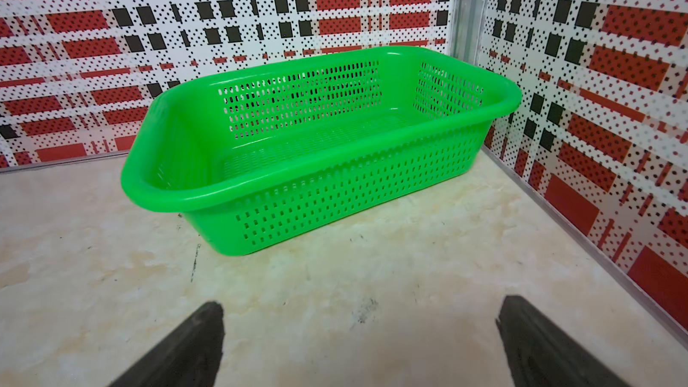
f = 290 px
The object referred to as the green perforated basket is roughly 37.9 cm long.
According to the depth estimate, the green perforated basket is 23.8 cm from the camera.
